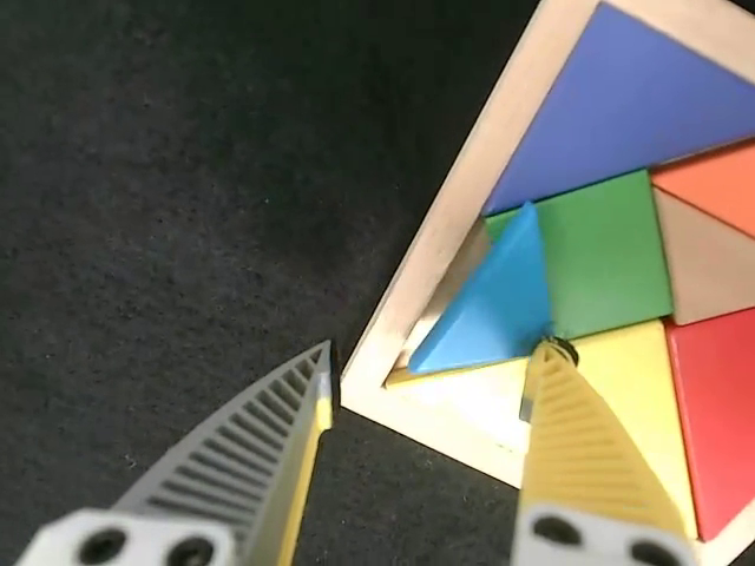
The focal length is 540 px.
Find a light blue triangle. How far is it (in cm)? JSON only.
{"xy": [490, 301], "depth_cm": 12.1}
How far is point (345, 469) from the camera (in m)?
0.149
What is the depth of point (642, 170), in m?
0.111
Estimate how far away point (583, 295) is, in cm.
12.2
